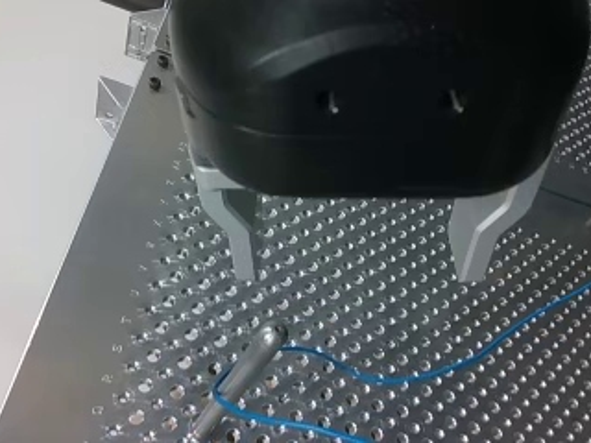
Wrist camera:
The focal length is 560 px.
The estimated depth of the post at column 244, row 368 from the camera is 10 in.
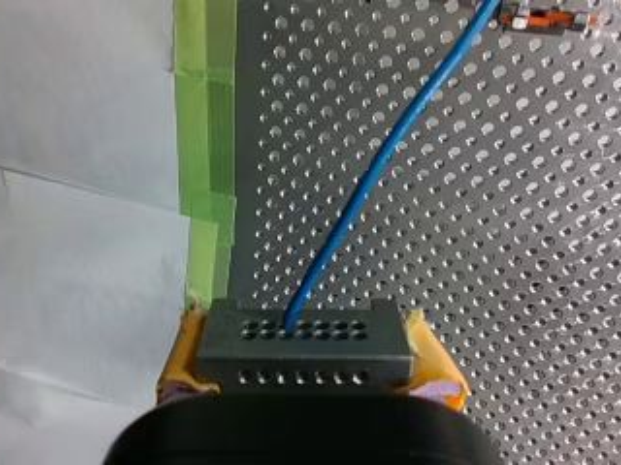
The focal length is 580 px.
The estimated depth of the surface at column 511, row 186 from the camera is 18 in.
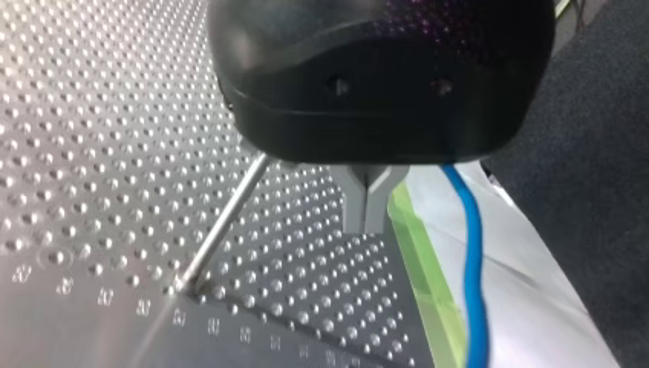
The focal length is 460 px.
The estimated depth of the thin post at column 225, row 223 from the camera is 10 in.
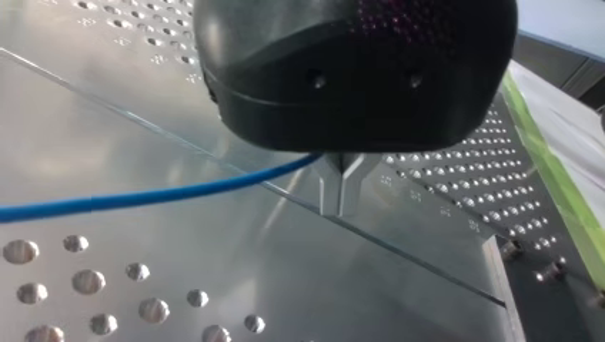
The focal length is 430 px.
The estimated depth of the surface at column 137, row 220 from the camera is 6 in.
